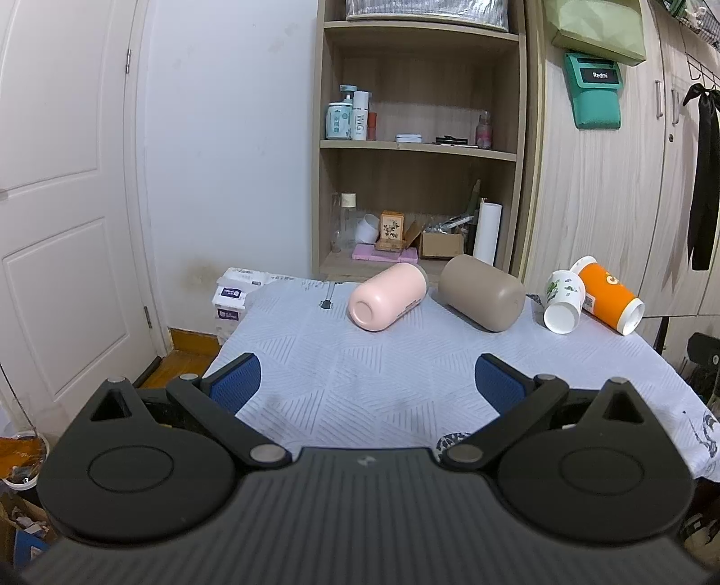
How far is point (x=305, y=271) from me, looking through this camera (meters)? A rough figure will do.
1.21 m
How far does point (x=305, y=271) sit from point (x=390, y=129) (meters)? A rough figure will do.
0.58 m
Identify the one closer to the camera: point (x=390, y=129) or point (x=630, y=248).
point (x=630, y=248)
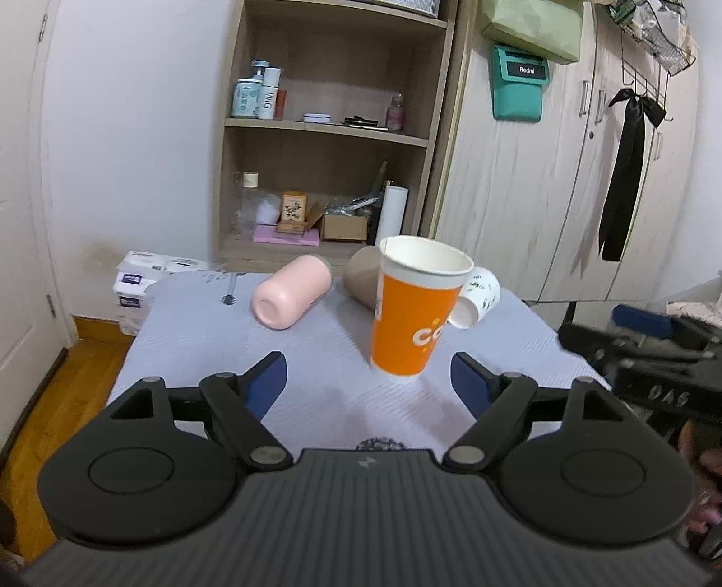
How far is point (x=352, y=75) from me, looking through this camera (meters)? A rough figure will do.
0.83 m
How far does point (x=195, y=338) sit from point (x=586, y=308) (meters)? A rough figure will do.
1.12 m
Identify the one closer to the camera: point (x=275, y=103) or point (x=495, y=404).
point (x=495, y=404)
